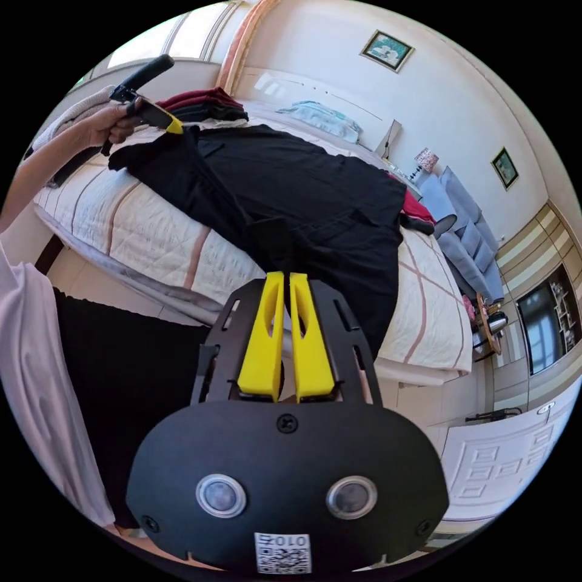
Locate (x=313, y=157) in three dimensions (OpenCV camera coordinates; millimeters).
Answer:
(65, -400, 388)

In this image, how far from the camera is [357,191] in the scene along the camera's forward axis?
0.353 m

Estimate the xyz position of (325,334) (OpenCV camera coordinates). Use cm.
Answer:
(1.6, 1.8, 7.7)

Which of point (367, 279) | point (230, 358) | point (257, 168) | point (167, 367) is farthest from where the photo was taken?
point (257, 168)

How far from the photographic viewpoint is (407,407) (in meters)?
0.743

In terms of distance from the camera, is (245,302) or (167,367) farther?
(167,367)

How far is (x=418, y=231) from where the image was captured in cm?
38.2

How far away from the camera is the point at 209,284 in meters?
0.183

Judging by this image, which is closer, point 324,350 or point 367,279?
point 324,350

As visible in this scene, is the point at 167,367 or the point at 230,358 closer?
the point at 230,358

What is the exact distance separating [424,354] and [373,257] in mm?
188

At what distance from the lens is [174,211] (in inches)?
6.61

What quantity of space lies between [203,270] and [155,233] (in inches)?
3.37

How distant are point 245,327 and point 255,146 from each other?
1.459ft

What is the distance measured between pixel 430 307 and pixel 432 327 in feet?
0.115

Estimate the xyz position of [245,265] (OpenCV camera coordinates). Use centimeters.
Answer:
(-5.0, -3.4, 18.1)

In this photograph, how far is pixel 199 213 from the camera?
0.168 metres

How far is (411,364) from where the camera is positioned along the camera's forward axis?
8.95 inches

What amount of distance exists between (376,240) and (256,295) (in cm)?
22.5

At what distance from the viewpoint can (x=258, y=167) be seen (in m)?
0.253

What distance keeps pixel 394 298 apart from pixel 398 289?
0.017 meters

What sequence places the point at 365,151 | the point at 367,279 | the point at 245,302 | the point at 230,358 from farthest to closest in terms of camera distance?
the point at 365,151 > the point at 367,279 > the point at 245,302 > the point at 230,358

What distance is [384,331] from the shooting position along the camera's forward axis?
0.627ft
